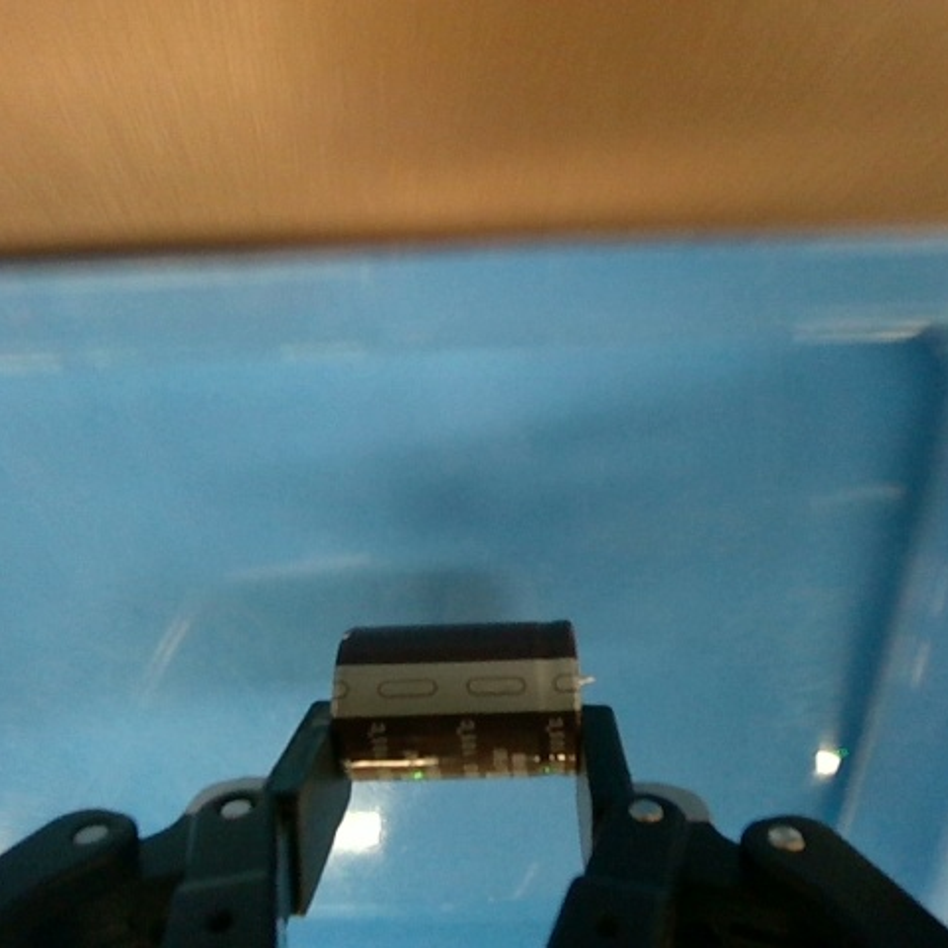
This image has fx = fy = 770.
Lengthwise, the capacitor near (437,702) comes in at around 0.05 metres.
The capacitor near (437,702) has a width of 0.03 metres.
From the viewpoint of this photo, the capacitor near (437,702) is 0.14 metres away.
